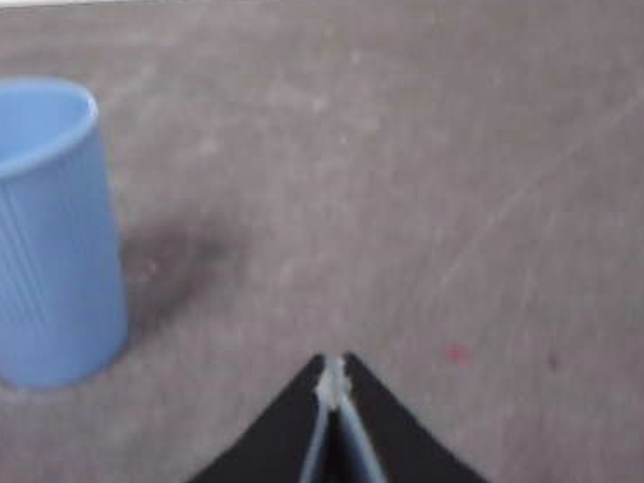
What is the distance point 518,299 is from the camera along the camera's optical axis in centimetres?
33.1

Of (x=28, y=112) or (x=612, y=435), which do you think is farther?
(x=28, y=112)

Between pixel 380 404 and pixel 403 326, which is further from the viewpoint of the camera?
pixel 403 326

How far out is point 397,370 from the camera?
1.001ft

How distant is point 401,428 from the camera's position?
101 millimetres

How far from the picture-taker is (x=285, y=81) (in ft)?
1.815

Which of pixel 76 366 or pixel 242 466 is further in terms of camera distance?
pixel 76 366

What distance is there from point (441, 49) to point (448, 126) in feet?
0.408

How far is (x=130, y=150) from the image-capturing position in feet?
1.613

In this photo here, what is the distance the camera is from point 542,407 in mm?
281

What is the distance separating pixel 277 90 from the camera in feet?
1.783

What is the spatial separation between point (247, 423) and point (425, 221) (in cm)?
14.6

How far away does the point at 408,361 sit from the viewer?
0.309m

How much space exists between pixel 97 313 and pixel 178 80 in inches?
12.19

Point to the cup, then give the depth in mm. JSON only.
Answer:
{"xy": [2, 226], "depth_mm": 257}

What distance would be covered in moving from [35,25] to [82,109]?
1.632ft

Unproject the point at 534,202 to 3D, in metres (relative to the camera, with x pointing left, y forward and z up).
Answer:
(-0.107, 0.390, 0.020)

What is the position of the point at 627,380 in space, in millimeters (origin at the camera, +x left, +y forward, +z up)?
(-113, 287, -51)
